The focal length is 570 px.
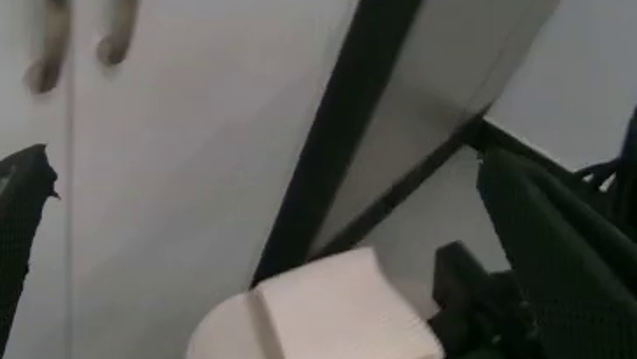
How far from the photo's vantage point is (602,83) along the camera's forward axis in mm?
1222

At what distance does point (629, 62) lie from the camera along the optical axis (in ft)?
3.871

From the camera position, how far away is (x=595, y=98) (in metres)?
1.245

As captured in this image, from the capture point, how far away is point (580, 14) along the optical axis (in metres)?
1.178
